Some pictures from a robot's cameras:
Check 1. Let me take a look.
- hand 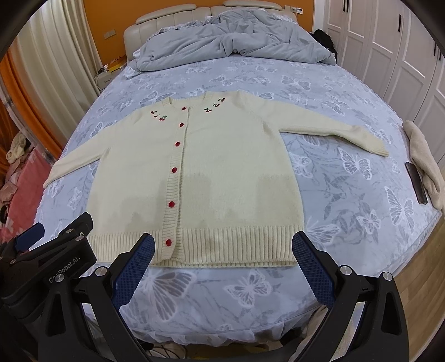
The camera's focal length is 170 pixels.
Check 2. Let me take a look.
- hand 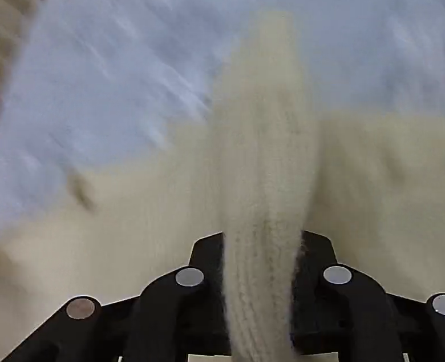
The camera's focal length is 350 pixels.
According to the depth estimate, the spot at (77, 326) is 7.0 centimeters from the camera.
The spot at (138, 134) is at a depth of 30.6 centimeters.
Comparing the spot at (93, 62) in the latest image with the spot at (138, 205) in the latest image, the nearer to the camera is the spot at (138, 205) in the latest image.
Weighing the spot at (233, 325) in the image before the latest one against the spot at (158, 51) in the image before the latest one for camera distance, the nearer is the spot at (233, 325) in the image before the latest one.
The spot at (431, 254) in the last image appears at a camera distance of 13.3 centimeters.
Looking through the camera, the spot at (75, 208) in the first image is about 34.0 centimeters away.
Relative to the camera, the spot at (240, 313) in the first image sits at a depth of 22.3 centimeters.
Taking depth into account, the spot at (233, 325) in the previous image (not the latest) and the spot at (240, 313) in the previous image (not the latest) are 2.7 centimeters apart.
